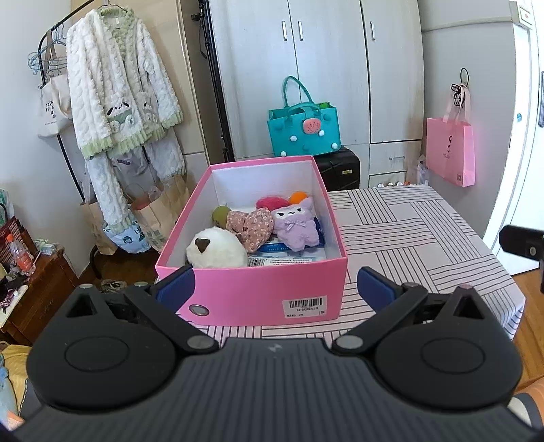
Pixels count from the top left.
How much farther off is the surface at (328, 92) than the surface at (106, 32) in m? Reply in plain English.

Roughly 0.459 m farther from the camera.

Going by depth from the camera, is the surface at (460, 61) the nearer one relative to the surface at (433, 142)?

yes

What is the true 3D distance from the surface at (106, 32) to the surface at (223, 95) in m? Reply in plain English.

0.626 m

Is the surface at (288, 119) more than 0.4 m from where the picture was taken?

yes

How long would a straight line from the surface at (433, 142) to the surface at (310, 33) be in m? Reply in plain English.

Around 0.765 m, point to point.

distance from camera to the surface at (223, 95) in m? Reply in plain English.

Estimated at 1.078 m.

What is the depth value of the surface at (310, 33) in m? Reply in plain English.

The depth is 0.944 m.

